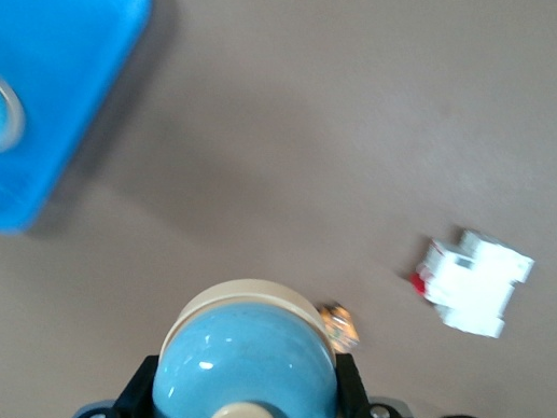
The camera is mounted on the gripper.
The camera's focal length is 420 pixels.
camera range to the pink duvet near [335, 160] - Can't see any pink duvet.
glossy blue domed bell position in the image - [244, 385]
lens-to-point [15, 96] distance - 14 inches.
